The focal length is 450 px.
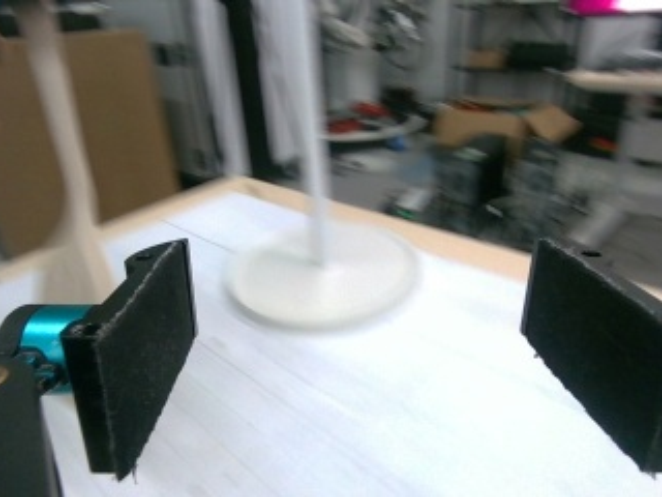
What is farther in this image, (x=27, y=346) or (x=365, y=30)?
(x=365, y=30)

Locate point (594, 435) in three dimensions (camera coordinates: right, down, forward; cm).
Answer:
(17.0, 12.1, 29.6)

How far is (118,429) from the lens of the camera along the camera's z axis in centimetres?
6.7

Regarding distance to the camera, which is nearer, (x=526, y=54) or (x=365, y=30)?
(x=526, y=54)

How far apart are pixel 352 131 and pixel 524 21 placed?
1198 mm

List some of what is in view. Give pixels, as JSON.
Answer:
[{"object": "spatula", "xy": [69, 208]}]

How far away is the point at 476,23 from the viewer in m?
2.884

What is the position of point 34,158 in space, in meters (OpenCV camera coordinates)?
(-1.124, -0.341, 1.644)

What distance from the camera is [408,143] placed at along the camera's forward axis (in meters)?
3.144

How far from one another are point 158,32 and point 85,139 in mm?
777

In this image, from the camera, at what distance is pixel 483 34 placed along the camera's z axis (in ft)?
9.476

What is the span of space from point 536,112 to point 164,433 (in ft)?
8.495

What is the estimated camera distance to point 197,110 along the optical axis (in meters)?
2.227

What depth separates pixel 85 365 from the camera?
6.3 cm

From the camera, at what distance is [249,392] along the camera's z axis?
1.142 feet

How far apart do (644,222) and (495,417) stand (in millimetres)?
1968

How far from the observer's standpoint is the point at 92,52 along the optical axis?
1.691 meters

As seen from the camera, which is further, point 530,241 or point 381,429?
point 530,241
